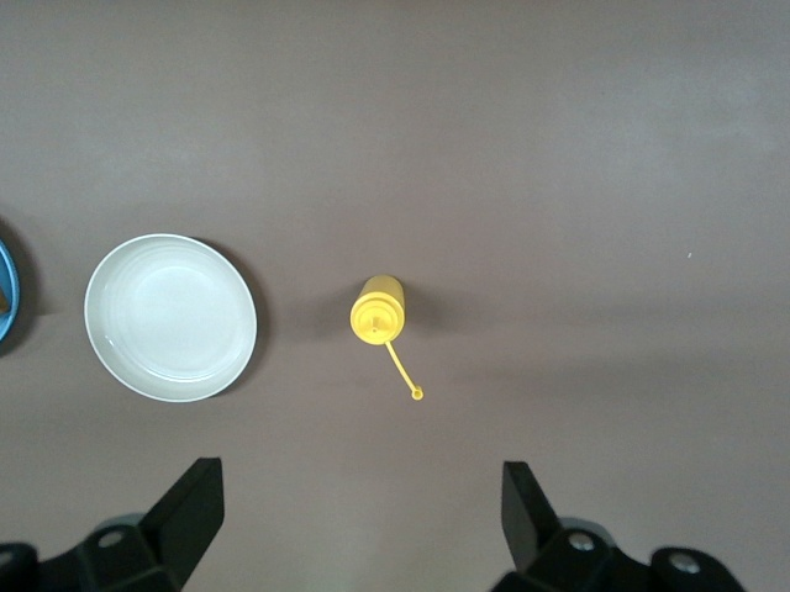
Verify: width of the cream plate > 3 in? Write 1 for yes and 0 for no.
Answer: 1
camera to the cream plate distance pls
Answer: approximately 22.2 in
